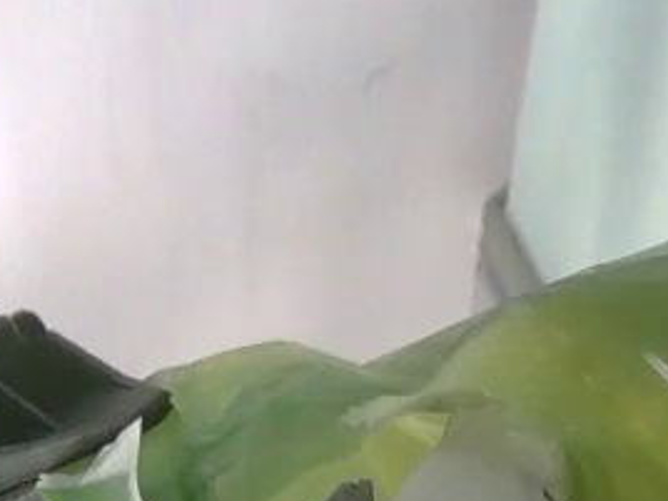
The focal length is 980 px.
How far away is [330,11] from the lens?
2.774ft

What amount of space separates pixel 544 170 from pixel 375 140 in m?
0.18

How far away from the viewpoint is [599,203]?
67.0 centimetres

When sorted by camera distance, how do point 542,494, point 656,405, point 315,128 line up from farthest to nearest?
1. point 315,128
2. point 656,405
3. point 542,494

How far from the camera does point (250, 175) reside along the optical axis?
0.92m

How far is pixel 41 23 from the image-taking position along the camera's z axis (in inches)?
32.69

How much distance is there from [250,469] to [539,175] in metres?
0.63

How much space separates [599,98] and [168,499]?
522mm

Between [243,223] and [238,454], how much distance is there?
72.2 centimetres

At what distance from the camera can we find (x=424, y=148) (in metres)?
0.92

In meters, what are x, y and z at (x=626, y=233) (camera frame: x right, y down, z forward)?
(0.190, -0.012, 0.623)

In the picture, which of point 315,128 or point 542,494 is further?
point 315,128

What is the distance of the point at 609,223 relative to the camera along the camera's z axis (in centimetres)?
65.4

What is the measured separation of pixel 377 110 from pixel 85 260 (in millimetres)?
303

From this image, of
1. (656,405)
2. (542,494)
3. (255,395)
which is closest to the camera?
(542,494)

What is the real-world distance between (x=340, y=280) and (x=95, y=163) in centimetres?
25.4

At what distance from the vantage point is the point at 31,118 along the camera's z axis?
34.13 inches

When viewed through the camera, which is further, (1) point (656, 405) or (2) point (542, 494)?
(1) point (656, 405)

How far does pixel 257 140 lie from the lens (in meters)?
0.90

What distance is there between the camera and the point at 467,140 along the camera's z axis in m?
0.92

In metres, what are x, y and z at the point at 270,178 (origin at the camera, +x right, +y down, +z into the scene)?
(-0.055, -0.063, 0.919)

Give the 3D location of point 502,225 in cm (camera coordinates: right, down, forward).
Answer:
(15.7, -2.3, 90.5)
